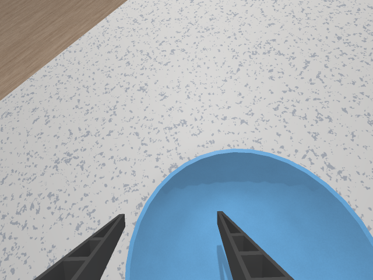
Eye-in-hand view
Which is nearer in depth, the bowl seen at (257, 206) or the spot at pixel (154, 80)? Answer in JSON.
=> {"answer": "bowl seen at (257, 206)"}
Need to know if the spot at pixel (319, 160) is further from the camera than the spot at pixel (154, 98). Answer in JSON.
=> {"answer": false}
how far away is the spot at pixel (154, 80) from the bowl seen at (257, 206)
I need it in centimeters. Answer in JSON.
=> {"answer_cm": 18.3}
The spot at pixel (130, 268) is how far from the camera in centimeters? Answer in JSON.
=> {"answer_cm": 10.5}
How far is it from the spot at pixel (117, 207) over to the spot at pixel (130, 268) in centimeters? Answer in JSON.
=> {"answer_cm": 6.3}
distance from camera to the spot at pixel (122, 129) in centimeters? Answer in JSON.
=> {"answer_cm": 19.0}
